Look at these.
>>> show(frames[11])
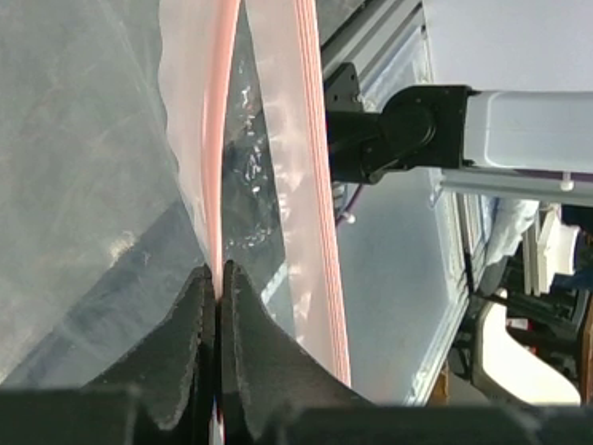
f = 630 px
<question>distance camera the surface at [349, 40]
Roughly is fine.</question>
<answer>About 62 cm from the camera.</answer>
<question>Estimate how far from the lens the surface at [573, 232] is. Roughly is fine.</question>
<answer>Somewhere near 147 cm.</answer>
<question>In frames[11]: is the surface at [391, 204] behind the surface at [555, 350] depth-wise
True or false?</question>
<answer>false</answer>
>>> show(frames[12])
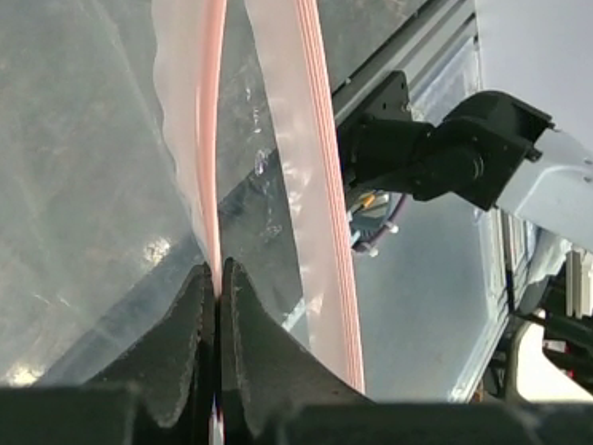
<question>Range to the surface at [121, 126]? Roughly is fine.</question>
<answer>Roughly 35 cm from the viewpoint.</answer>
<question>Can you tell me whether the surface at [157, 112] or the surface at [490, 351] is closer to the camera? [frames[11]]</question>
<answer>The surface at [157, 112].</answer>
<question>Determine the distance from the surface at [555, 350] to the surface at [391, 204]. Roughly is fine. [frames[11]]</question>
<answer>roughly 304 cm</answer>
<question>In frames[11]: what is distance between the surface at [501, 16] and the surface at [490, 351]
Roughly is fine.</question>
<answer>247 cm or so.</answer>
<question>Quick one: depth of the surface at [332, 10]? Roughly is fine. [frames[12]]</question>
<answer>Maybe 51 cm.</answer>
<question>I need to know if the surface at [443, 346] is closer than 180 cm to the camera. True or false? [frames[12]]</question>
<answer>true</answer>
